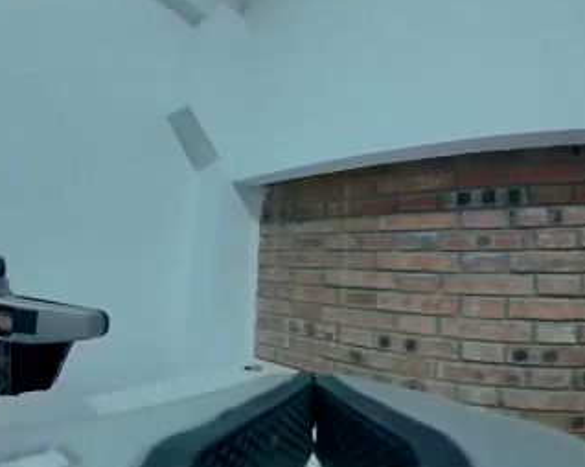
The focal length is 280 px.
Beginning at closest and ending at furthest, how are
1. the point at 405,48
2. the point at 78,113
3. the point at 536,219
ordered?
the point at 536,219 < the point at 405,48 < the point at 78,113

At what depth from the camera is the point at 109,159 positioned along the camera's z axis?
0.833 meters

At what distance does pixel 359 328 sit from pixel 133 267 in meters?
0.762

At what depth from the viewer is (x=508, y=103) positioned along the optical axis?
517 mm

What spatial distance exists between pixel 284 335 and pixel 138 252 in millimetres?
580

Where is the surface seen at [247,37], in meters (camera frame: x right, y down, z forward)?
(-0.207, -0.864, 1.087)

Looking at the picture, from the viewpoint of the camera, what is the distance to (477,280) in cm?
64.0

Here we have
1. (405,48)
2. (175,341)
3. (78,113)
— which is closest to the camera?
(405,48)

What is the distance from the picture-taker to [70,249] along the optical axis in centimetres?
73.3

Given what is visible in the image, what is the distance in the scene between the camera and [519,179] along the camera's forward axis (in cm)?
60.6

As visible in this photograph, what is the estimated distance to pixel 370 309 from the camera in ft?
2.618

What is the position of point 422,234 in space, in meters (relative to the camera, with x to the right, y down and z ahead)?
(0.367, 0.002, 0.745)

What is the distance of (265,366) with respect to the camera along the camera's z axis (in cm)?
92.5

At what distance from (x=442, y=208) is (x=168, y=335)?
3.268 ft

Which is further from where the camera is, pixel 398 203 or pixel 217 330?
pixel 217 330

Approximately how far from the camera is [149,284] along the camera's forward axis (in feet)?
2.984

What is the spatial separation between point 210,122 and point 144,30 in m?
0.506

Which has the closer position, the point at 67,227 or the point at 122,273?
the point at 67,227

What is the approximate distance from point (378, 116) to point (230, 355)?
926 mm

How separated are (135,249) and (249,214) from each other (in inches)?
17.10

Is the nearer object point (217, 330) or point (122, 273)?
point (122, 273)

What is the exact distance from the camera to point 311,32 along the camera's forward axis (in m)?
0.911

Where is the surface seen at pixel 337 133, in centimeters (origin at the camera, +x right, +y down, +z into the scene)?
(13.0, -29.3, 78.3)
